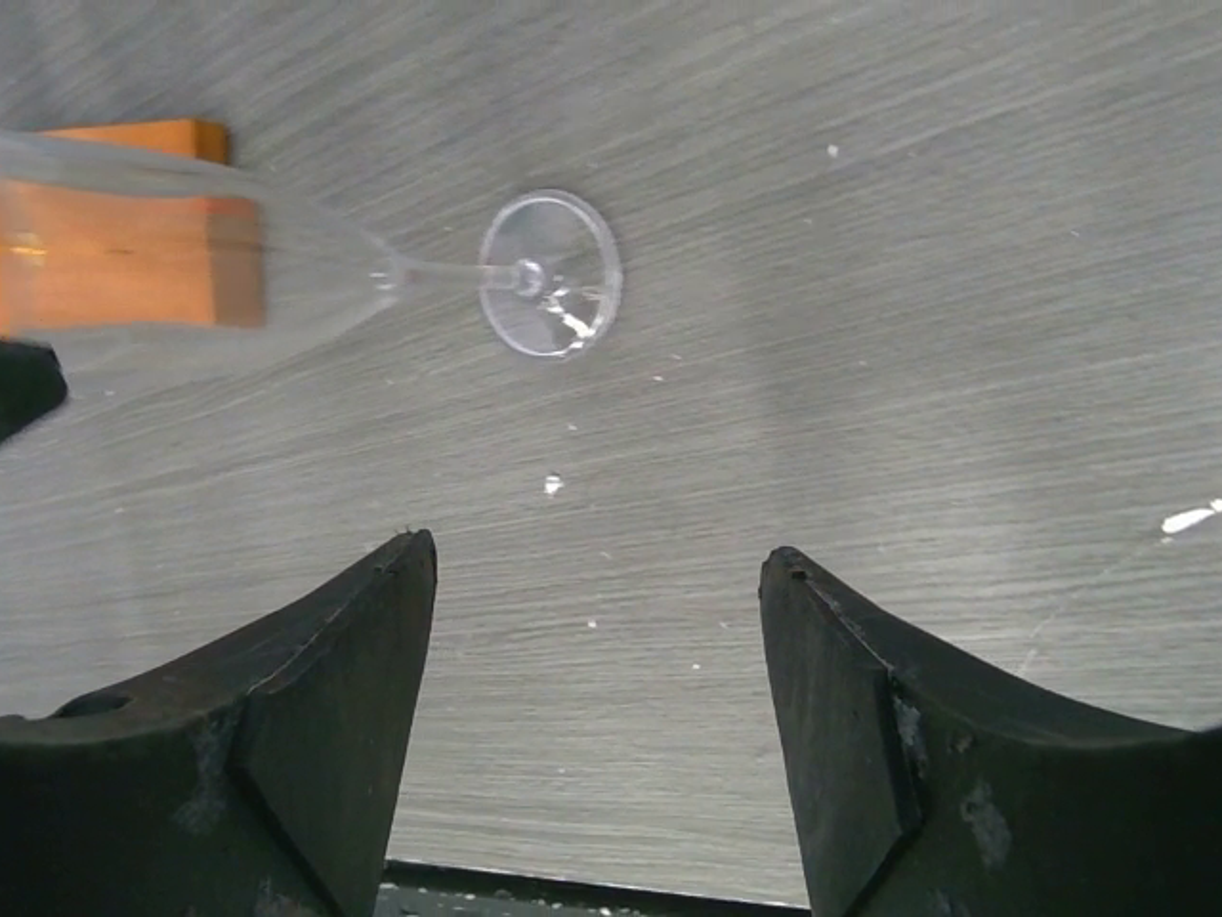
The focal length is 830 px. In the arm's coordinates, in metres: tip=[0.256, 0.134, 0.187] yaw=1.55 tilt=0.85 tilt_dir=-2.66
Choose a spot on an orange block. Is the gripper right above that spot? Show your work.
Orange block: pixel (67, 258)
Spot straight below the gripper: (833, 438)
Offset right in the image ≈ -0.382 m
Offset up in the image ≈ 0.074 m
Image right, in the arm's axes = (cos(yaw), sin(yaw)) = (cos(1.55), sin(1.55)) = (0.021, 1.000)
Image up, in the arm's axes = (-sin(yaw), cos(yaw)) = (-1.000, 0.021)
Move = offset right × image right + offset up × image up = -0.382 × (0.021, 1.000) + 0.074 × (-1.000, 0.021) = (-0.082, -0.380) m
Target = tip + move = (0.256, 0.134) + (-0.082, -0.380) = (0.174, -0.246) m
Distance to move = √((-0.082)² + (-0.380)²) = 0.389 m
Lined up (within 0.02 m)? 0.389 ≥ 0.02, so no
